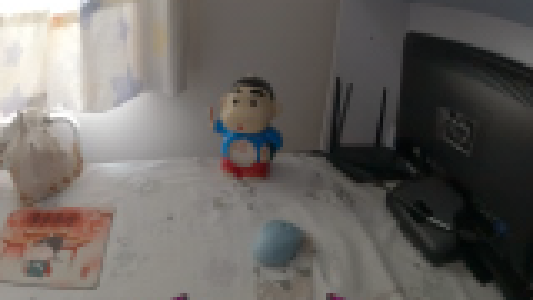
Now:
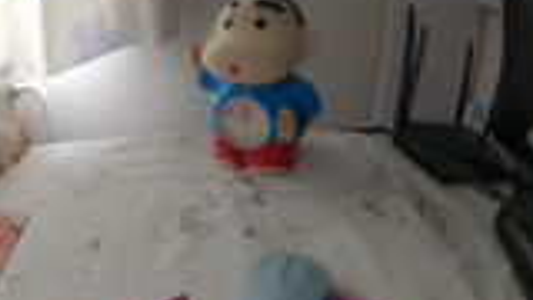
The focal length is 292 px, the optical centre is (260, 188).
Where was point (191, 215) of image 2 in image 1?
[218, 200]
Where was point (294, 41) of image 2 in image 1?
[269, 110]
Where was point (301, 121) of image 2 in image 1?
[272, 151]
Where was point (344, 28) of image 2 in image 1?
[299, 79]
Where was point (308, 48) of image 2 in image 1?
[276, 112]
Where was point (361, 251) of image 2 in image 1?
[305, 214]
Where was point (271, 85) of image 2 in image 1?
[257, 133]
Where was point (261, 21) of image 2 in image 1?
[253, 102]
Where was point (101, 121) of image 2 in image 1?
[121, 146]
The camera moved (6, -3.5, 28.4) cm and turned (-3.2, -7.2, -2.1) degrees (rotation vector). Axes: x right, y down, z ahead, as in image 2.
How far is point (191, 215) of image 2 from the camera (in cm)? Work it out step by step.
Match in image 1: (218, 200)
Lens distortion: small
Corrected for the turn = (218, 200) rotated by (3.2, 7.2, 2.1) degrees = (255, 183)
Disparity in x = 255 - 191 = 64 px
Pixels from centre = 255 - 260 = -5 px
Depth = (focal length · move right - pixels from centre · move ahead) / disparity = (292 · 6 - (-5) · 28.4) / 64 = (1752 - (-142)) / 64 = 1894 / 64 = 29.6 cm
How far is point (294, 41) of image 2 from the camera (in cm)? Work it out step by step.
Match in image 1: (269, 110)
Lens distortion: too large to triangulate
Depth ≈ 26.6 cm
